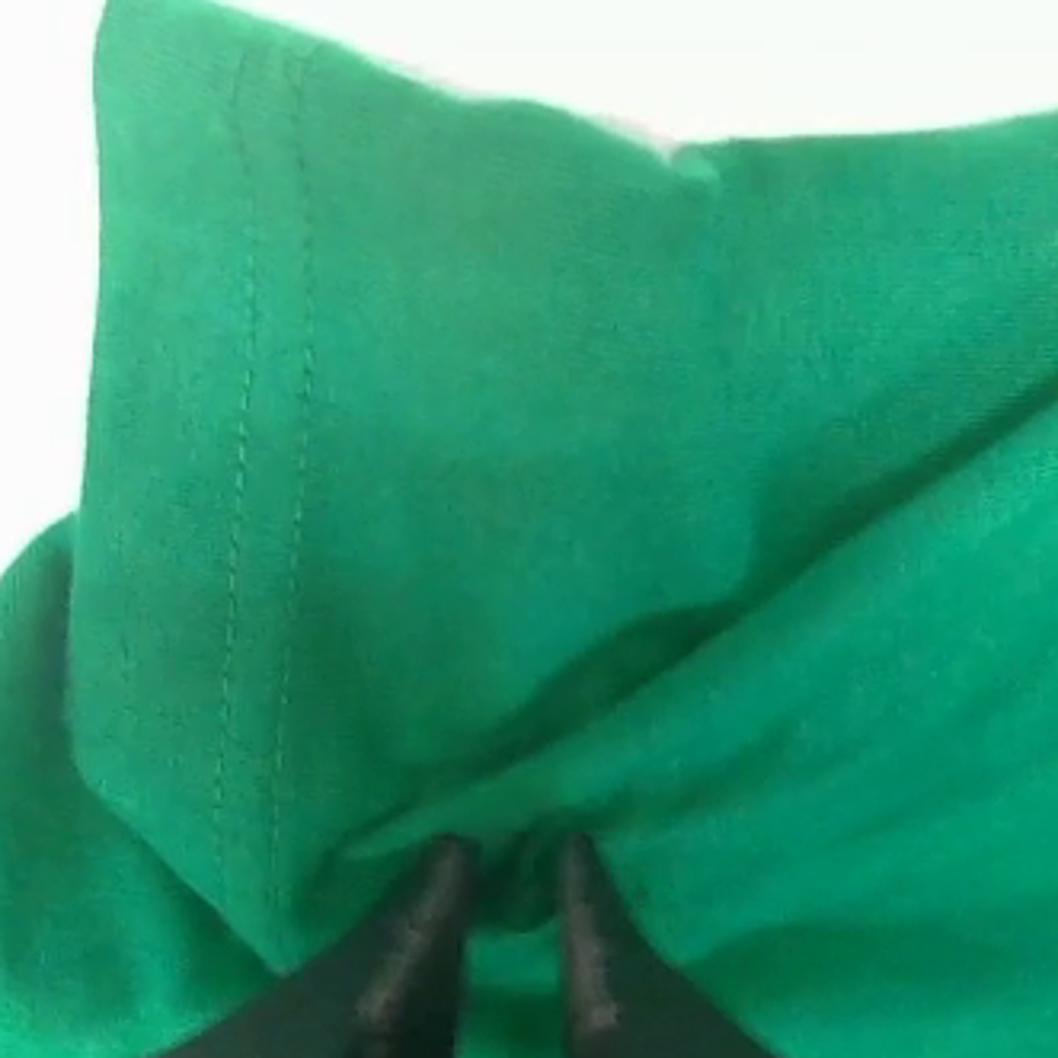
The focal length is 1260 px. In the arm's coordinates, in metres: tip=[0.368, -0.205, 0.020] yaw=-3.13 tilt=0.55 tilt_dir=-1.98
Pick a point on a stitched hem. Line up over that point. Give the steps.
Stitched hem: pixel (247, 513)
Where the gripper would land: (508, 855)
Offset right in the image ≈ -0.026 m
Offset up in the image ≈ 0.043 m
Image right, in the arm's axes = (cos(yaw), sin(yaw)) = (cos(-3.13), sin(-3.13)) = (-1.000, -0.012)
Image up, in the arm's axes = (-sin(yaw), cos(yaw)) = (0.012, -1.000)
Move = offset right × image right + offset up × image up = -0.026 × (-1.000, -0.012) + 0.043 × (0.012, -1.000) = (0.027, -0.043) m
Goal = tip + move = (0.368, -0.205) + (0.027, -0.043) = (0.395, -0.248) m
Length of the move = √(0.027² + (-0.043)²) = 0.051 m
Already lined up (within 0.02 m)? 0.051 ≥ 0.02, so no
